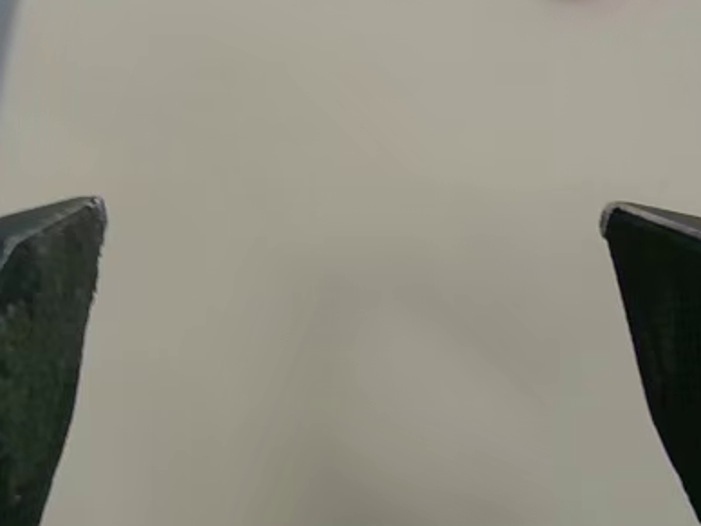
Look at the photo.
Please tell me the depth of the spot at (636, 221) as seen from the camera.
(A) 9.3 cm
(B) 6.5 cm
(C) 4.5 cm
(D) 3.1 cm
(A) 9.3 cm
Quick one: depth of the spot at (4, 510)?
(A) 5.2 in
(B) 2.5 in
(B) 2.5 in
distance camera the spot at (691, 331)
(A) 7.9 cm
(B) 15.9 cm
(A) 7.9 cm
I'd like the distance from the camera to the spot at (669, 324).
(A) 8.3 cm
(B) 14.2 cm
(A) 8.3 cm
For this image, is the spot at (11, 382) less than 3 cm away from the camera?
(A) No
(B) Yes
(A) No
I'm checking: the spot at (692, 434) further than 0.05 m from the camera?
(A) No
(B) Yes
(B) Yes
